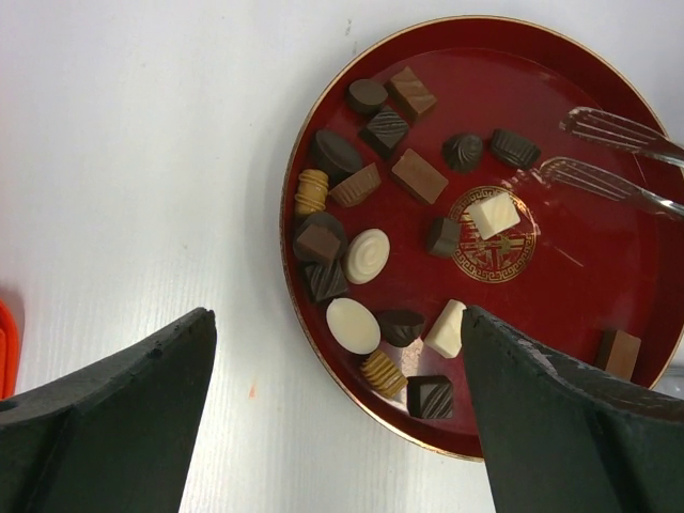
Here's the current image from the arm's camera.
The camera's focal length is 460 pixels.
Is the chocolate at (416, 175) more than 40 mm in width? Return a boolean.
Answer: false
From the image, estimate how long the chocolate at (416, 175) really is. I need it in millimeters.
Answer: around 35 mm
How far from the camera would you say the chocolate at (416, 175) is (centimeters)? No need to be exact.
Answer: around 31 cm
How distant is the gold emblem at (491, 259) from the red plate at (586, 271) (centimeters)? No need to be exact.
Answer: around 8 cm
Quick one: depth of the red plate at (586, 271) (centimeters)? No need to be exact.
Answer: around 34 cm
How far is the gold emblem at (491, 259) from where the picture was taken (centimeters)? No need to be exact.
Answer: around 33 cm
